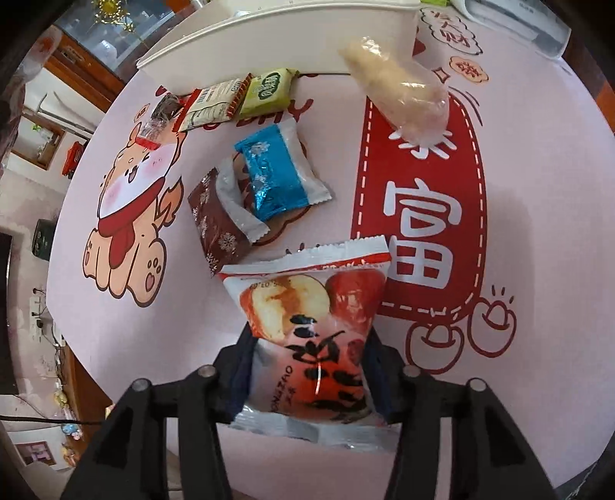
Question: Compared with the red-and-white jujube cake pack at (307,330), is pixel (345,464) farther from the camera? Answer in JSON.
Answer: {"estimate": true}

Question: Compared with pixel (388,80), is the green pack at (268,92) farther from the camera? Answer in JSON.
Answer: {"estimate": true}

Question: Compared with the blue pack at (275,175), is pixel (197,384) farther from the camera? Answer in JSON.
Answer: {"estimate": false}

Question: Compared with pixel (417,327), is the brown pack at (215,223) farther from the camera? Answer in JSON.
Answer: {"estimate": true}

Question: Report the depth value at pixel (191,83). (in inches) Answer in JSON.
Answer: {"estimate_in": 7.7}

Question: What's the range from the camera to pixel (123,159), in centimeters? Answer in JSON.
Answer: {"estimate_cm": 23.5}

